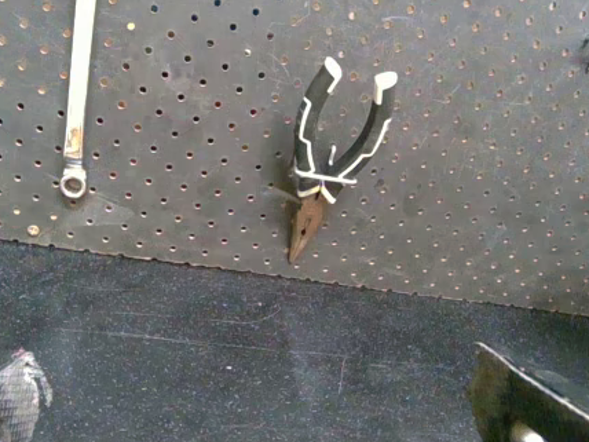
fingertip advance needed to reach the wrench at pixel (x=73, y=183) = 0.224 m
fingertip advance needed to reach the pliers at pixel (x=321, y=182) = 0.237 m
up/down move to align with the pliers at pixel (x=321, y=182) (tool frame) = down: 0.054 m
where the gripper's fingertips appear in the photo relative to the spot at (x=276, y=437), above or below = above
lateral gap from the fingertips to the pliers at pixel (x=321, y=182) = right: 0.043 m
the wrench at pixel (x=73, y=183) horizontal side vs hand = left
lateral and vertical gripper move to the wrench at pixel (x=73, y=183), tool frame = left: 0.139 m, down: 0.055 m
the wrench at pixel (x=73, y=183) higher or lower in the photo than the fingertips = higher
